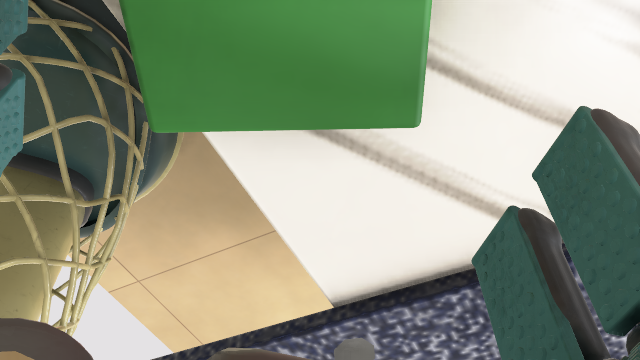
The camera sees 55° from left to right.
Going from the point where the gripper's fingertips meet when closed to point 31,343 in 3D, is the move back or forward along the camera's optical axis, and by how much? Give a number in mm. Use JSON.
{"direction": "back", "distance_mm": 85}

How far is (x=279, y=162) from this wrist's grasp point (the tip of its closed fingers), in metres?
0.084

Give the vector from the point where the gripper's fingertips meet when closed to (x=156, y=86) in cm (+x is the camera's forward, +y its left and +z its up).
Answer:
(1.4, 3.4, 1.1)

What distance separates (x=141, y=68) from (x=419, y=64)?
6.6cm

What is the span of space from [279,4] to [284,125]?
0.032 meters

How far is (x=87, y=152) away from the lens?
1089 mm

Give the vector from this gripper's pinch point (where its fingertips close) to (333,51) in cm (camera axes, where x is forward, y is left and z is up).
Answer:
(0.7, -0.9, 1.8)

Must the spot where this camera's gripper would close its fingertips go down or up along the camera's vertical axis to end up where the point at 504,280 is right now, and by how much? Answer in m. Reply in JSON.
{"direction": "down", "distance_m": 0.036}

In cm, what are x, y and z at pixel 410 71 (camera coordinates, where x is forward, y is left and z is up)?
(14.6, -2.2, 2.6)

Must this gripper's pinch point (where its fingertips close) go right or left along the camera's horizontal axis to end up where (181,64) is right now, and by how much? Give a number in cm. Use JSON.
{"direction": "left", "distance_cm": 2.7}

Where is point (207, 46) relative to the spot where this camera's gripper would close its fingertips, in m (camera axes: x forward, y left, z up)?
(0.007, 0.020, 0.019)

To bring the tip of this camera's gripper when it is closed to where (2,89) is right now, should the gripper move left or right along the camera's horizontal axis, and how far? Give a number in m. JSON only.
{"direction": "left", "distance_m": 0.056}

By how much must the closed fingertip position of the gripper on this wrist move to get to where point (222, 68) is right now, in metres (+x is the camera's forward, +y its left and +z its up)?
(0.010, 0.017, 0.014)

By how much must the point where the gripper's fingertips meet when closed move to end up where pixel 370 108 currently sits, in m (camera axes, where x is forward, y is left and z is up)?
(0.017, -0.018, 0.006)

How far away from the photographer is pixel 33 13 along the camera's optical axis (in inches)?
36.42

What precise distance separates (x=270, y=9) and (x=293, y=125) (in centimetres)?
3.1

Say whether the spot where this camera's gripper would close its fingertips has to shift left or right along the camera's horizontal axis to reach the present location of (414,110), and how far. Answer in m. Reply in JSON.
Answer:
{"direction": "right", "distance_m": 0.029}

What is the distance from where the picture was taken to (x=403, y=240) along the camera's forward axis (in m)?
0.243

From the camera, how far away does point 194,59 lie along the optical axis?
0.144 metres

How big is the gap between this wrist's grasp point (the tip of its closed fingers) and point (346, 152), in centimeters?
8.2
